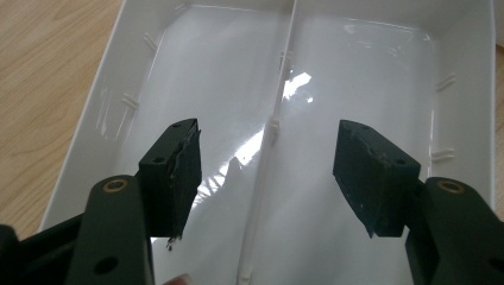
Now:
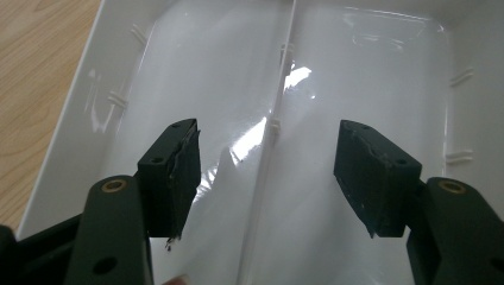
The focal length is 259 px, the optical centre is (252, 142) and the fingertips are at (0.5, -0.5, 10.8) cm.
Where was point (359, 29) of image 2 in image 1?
[354, 37]
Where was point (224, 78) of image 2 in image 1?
[227, 83]
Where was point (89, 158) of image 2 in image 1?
[104, 156]
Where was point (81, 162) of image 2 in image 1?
[97, 159]
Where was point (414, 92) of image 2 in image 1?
[403, 95]
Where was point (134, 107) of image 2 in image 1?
[145, 108]
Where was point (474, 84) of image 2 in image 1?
[457, 89]
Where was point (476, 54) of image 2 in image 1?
[457, 61]
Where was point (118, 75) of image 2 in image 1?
[131, 79]
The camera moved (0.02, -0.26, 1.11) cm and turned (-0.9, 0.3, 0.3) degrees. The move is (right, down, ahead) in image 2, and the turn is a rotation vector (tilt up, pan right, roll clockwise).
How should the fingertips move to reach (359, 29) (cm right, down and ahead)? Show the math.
In image 1: (354, 37)
Lens distortion: small
Without the rotation = (354, 37) rotated by (0.9, -0.3, -0.3) degrees = (353, 32)
Shift in x = 353 - 359 = -6 px, too small to triangulate
Depth ≈ 14.0 cm
Right of the camera = (x - centre x) × depth / focal length = (359 - 252) × 14.0 / 259 = 5.8 cm
Down from the camera = (y - centre y) × depth / focal length = (29 - 142) × 14.0 / 259 = -6.1 cm
Offset = (right, down, depth) - fingertips = (5.8, -6.1, 14.0) - (0.5, -0.5, 10.8) = (5.3, -5.6, 3.2) cm
Between the fingers? no
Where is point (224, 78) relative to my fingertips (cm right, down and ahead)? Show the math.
In image 1: (227, 83)
Lens distortion: small
Without the rotation = (227, 83) rotated by (0.9, -0.3, -0.3) degrees = (225, 79)
Shift in x = 225 - 224 = 1 px, too small to triangulate
Depth ≈ 14.0 cm
Right of the camera = (x - centre x) × depth / focal length = (224 - 252) × 14.0 / 259 = -1.5 cm
Down from the camera = (y - centre y) × depth / focal length = (78 - 142) × 14.0 / 259 = -3.5 cm
Offset = (right, down, depth) - fingertips = (-1.5, -3.5, 14.0) - (0.5, -0.5, 10.8) = (-2.0, -3.0, 3.2) cm
Between the fingers? no
